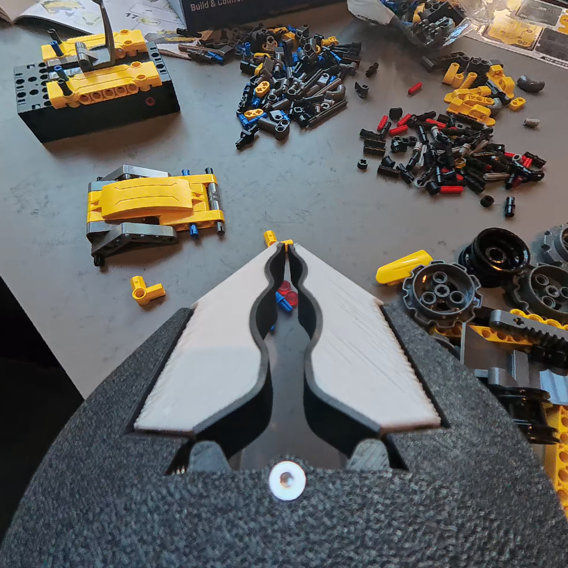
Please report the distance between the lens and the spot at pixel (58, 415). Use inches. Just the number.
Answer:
10
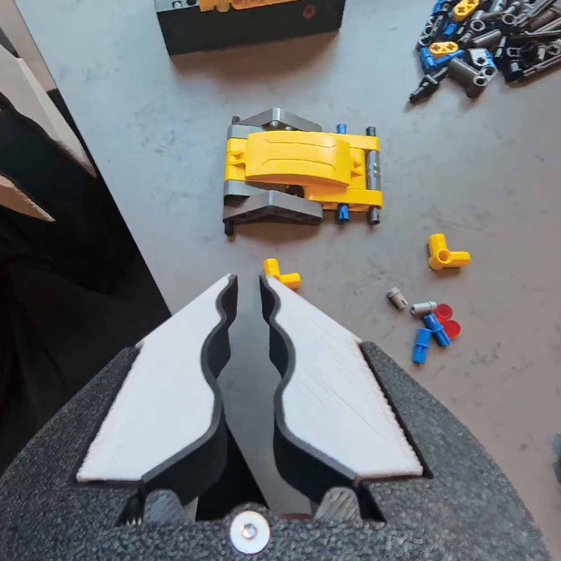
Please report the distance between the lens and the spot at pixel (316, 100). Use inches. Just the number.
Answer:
8
